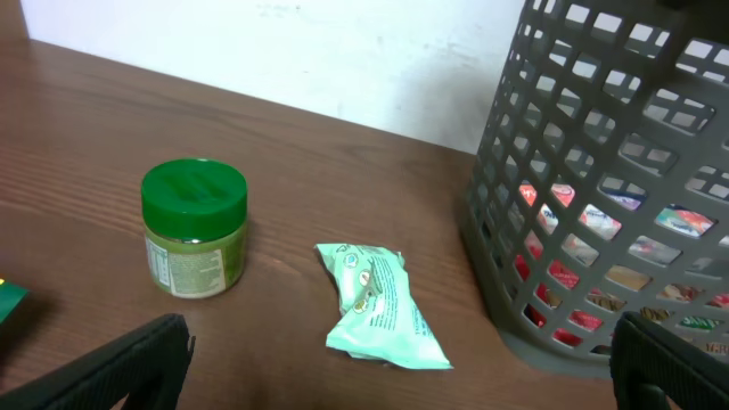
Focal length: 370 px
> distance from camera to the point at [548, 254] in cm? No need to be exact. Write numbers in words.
Twenty-four centimetres
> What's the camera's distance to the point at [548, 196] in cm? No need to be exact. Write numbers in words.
Twenty-four centimetres
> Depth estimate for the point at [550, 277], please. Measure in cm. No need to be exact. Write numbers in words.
Twenty-four centimetres
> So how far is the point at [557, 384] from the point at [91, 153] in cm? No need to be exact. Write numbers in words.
Forty-nine centimetres
